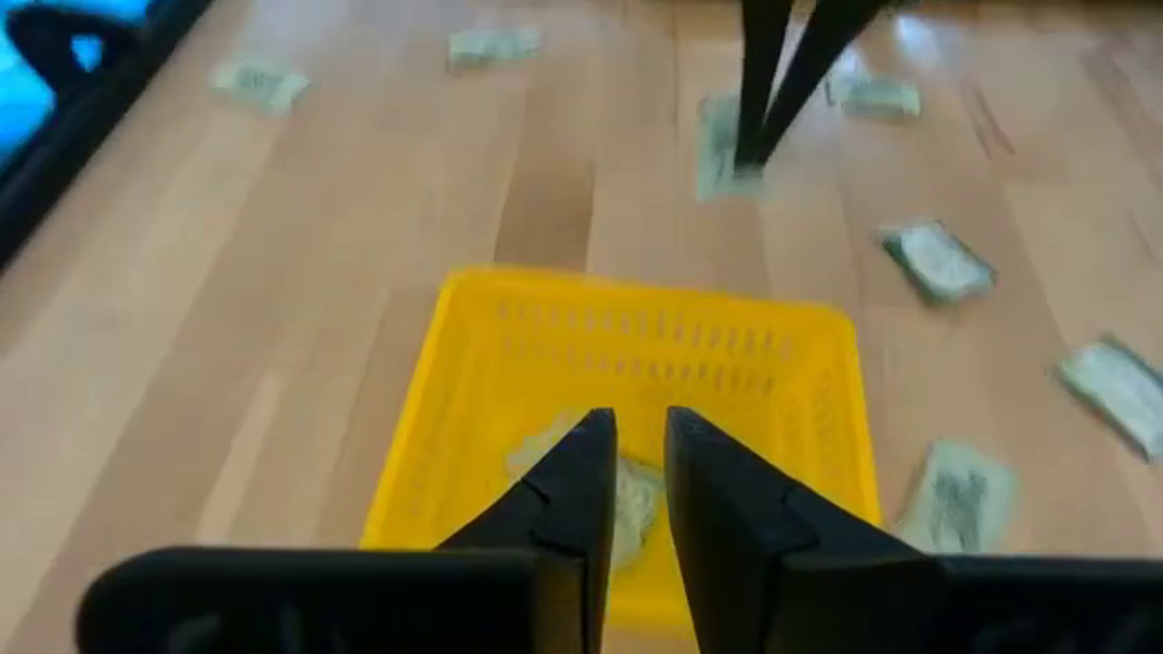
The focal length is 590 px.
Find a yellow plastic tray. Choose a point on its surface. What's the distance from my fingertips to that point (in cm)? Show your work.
Where the fingertips would meet: at (641, 435), depth: about 11.0 cm
Yellow plastic tray: at (551, 344), depth: about 25.0 cm
Ahead = object depth - fingertip depth = 25.0 - 11.0 = 14.0 cm
Right of the fingertips: about -2.5 cm
Down from the fingertips: about -1.4 cm
Straight-line distance = sqrt(ahead^2 + right^2 + down^2) = sqrt(14.0^2 + (-2.5)^2 + (-1.4)^2) = 14.3 cm
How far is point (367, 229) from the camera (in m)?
0.316
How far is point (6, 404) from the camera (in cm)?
25.8
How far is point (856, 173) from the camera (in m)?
0.341
